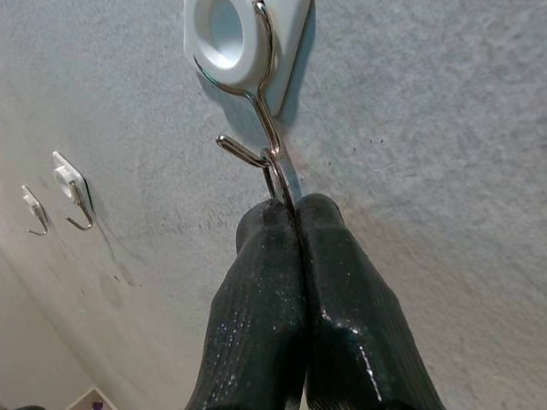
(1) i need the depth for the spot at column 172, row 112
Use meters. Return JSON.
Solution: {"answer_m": 0.150}
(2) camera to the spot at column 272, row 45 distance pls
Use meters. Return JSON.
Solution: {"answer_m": 0.095}
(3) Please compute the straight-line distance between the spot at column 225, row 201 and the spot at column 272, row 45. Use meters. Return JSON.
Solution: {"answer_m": 0.076}
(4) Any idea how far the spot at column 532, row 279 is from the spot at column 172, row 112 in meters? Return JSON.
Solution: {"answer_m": 0.136}
